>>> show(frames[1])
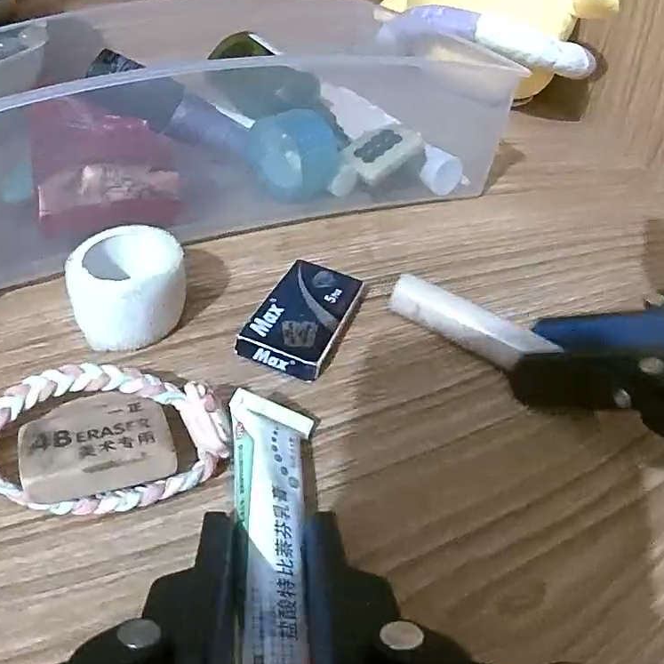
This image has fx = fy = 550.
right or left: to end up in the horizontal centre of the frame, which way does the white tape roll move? right
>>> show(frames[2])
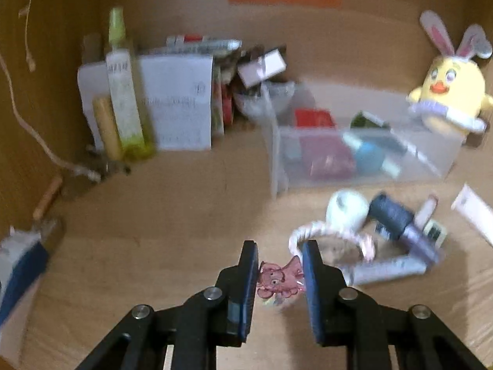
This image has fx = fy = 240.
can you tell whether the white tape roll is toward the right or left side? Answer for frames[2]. right
